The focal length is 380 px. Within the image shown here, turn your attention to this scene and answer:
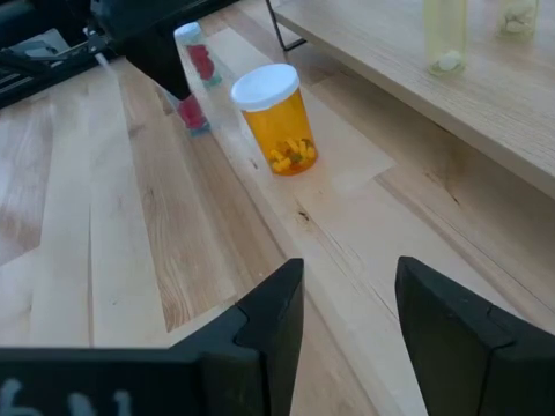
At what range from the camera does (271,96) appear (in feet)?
0.77

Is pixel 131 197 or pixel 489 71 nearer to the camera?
pixel 489 71

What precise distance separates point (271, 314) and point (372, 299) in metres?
0.13

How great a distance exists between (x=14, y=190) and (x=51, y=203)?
78 mm

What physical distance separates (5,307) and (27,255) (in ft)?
0.17

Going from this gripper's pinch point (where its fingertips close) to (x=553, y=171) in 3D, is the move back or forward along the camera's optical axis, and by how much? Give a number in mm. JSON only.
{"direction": "forward", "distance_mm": 44}

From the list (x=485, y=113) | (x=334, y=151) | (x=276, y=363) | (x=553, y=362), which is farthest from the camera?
(x=334, y=151)

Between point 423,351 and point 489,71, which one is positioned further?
point 489,71

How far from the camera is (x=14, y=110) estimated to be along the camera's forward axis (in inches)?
23.97

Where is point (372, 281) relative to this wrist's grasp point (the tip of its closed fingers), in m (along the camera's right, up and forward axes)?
(0.029, -0.020, 0.090)

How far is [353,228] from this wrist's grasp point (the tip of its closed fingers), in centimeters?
12.2

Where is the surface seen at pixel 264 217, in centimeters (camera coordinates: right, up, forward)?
(-0.8, -0.7, 25.9)

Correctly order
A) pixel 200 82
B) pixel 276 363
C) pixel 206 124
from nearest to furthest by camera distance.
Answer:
pixel 276 363, pixel 206 124, pixel 200 82

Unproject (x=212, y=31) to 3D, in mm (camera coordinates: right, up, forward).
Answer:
(-98, 268, 582)

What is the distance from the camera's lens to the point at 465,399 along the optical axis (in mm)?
62

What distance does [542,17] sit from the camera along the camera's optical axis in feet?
0.76

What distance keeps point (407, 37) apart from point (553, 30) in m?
0.10

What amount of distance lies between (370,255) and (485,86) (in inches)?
4.68

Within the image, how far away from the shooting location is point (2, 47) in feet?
3.05

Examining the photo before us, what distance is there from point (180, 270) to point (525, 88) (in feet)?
0.77

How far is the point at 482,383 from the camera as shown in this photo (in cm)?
5.7

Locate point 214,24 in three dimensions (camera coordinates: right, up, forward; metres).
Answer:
(-0.098, 0.291, 0.607)

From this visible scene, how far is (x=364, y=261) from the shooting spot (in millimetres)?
207

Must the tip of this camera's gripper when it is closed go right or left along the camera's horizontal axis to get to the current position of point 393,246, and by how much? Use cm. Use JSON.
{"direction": "right", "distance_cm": 4.4}

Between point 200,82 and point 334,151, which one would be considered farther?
point 200,82

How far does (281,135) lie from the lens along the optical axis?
255 mm

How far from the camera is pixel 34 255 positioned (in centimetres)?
31.9
